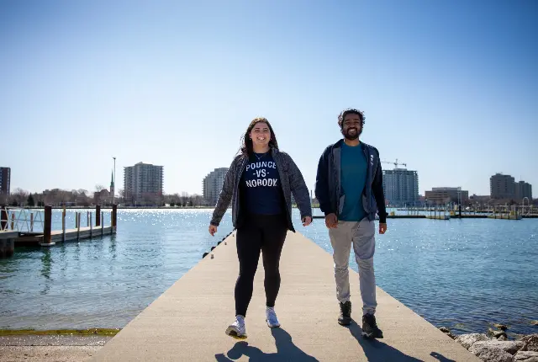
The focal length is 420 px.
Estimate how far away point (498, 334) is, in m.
8.027
